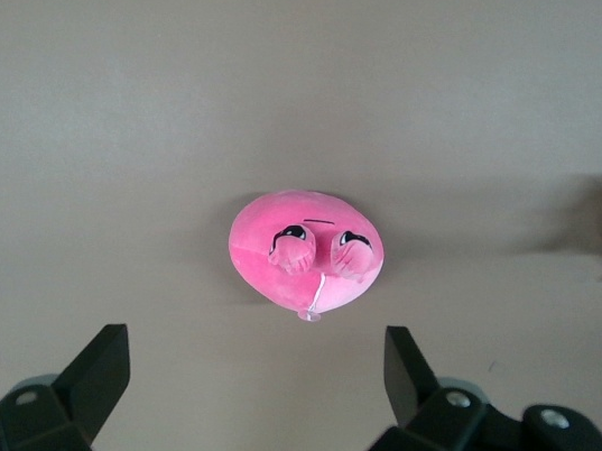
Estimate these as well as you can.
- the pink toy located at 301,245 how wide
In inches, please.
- About 6.8 in
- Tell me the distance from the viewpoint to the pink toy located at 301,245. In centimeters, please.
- About 42.8 cm
